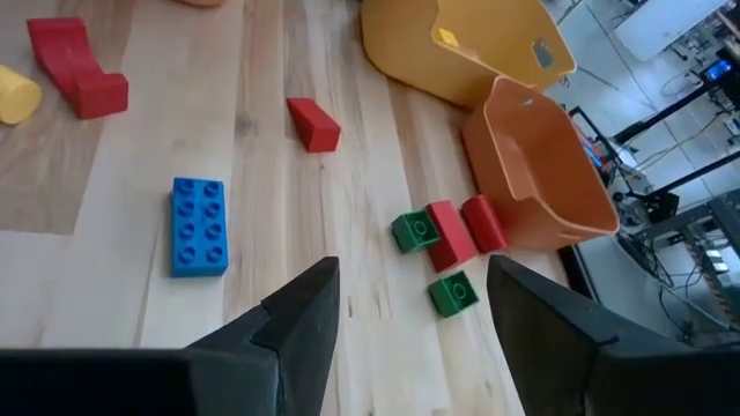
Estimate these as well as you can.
**Which is nearer to bumping into the top border of the picture: the yellow cylinder seen at (19, 88) or the blue block seen at (199, 207)?**
The yellow cylinder.

**If a robot cleared objects in order of distance from the camera, farthest first, would the yellow cylinder seen at (19, 88) be cleared before the green brick seen at (453, 295)?**
No.

**Which way should the gripper drift, left or right, to steer clear of the bin seen at (535, 175)?**
Left.

**To slide the blue block seen at (199, 207) toward the centre of the photo, which side of it should you push on, left or right?**
Left.

**To slide the blue block seen at (199, 207) away from the centre of the photo, which side of it should I push, left or right?**
Right.

**If the gripper ignored the item closer to the image's top edge, which of the yellow cylinder seen at (19, 88) or the blue block seen at (199, 207) would it pick?**
The blue block.

